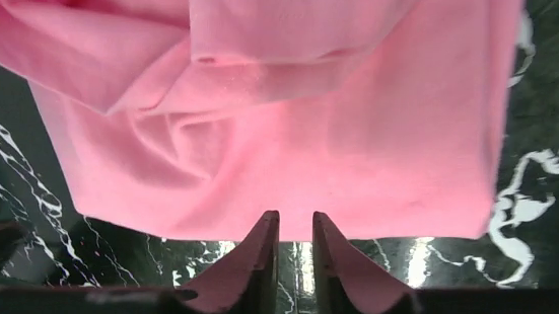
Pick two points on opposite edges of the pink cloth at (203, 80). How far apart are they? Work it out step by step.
True span ≈ 20.3 cm
Edge pixels: (28, 80), (506, 80)
Span in pixels = 506 - 28 = 478 px
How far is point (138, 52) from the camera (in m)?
0.167
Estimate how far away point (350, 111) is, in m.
0.169
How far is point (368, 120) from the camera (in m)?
0.169
